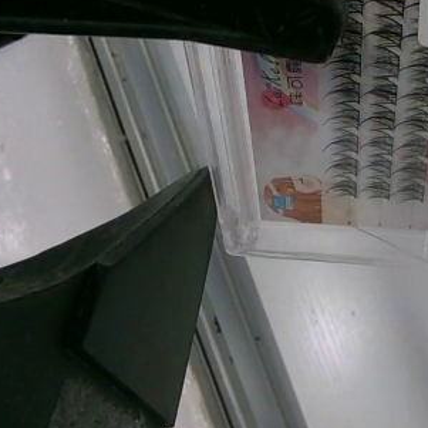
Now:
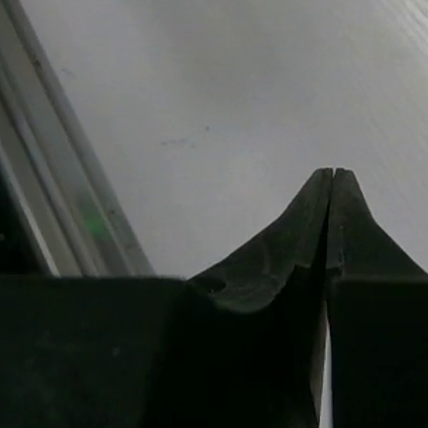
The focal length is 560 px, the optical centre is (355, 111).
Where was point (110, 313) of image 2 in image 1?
on the gripper
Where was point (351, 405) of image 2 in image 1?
on the gripper
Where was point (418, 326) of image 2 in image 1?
on the gripper
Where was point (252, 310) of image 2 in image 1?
on the gripper
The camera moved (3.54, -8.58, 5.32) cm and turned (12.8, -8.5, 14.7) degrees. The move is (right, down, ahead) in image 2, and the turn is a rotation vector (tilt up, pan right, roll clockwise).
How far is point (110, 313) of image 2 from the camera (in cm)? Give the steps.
Same point in image 1: it moves with the camera, so can't triangulate
Depth by eye: about 3.2 cm
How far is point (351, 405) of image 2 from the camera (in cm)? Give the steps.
Same point in image 1: it moves with the camera, so can't triangulate
Depth by eye: about 2.9 cm
